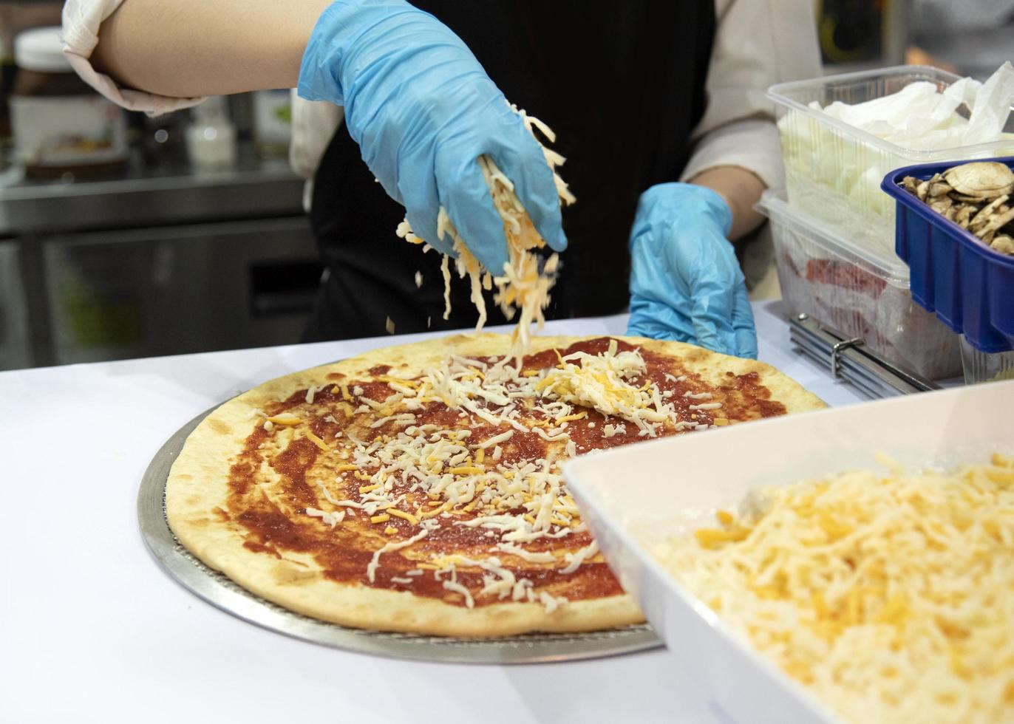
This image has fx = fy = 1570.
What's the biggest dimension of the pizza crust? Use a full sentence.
The actual length of the pizza crust is close to 14.5 in.

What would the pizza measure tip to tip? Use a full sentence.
The length of the pizza is about 15.9 in.

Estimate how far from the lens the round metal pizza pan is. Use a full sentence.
The camera is separated from the round metal pizza pan by 32.4 in.

